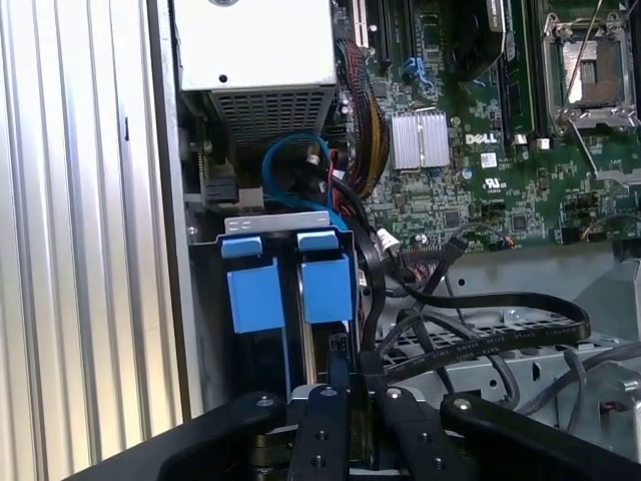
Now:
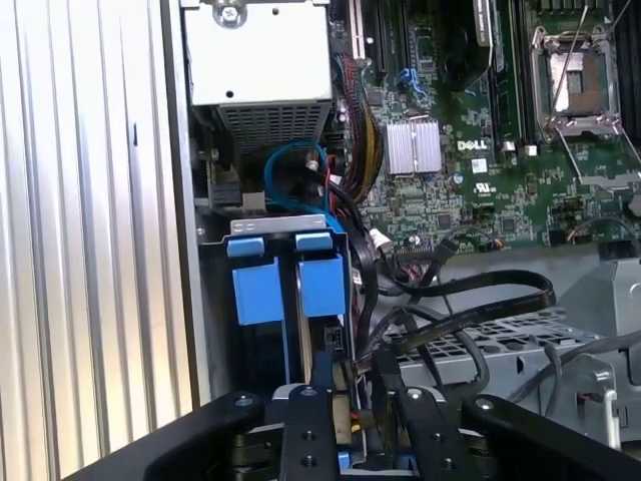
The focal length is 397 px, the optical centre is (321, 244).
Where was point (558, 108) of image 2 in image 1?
[571, 100]
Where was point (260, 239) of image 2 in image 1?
[258, 239]
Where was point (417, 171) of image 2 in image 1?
[423, 166]
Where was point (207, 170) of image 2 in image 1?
[200, 164]
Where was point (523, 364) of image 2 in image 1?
[539, 370]
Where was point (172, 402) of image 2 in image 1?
[167, 410]
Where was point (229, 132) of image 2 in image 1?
[224, 123]
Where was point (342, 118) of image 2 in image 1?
[344, 110]
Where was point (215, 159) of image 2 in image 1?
[208, 152]
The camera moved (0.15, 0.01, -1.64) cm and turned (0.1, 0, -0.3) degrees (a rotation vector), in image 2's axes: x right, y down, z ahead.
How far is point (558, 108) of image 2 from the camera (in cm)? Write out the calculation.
Same point in image 1: (571, 100)
Lens distortion: small
With the camera's turn undone = (571, 100) rotated by (-0.1, 0, 0.3) degrees = (572, 102)
Shift in x = 572 − 558 = 14 px
Pixels from centre = 572 − 321 = 251 px
Depth = (focal length × move right − pixels from centre × move ahead) ÷ shift = (397 × 0.15 − 251 × (-1.64)) ÷ 14 = (59.55 − (-411.64)) ÷ 14 = 471.19 ÷ 14 = 33.7 cm
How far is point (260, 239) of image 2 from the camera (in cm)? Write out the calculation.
Same point in image 1: (258, 239)
Lens distortion: small
With the camera's turn undone = (258, 239) rotated by (-0.1, 0, 0.3) degrees = (258, 239)
Shift in x = 258 − 260 = -2 px, too small to triangulate
Depth ≈ 18.1 cm
